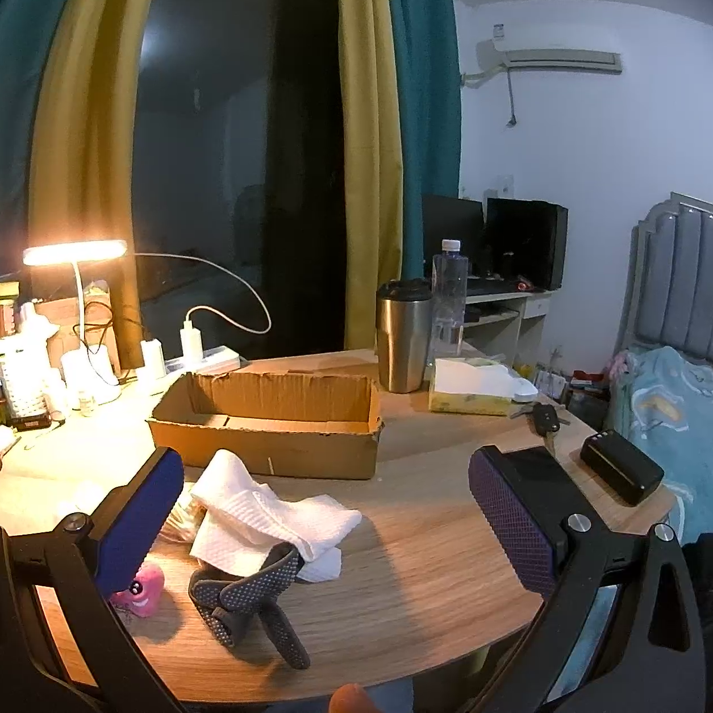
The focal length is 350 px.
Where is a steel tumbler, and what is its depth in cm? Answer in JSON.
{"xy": [404, 301], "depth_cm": 48.5}
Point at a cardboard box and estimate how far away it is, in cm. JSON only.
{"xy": [278, 409], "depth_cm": 46.5}
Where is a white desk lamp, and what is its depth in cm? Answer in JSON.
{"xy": [89, 370], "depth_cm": 49.5}
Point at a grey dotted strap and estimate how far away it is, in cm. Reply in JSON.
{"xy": [228, 601], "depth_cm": 17.6}
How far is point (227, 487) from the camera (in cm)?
26.3
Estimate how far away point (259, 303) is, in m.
1.134
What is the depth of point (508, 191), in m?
1.694
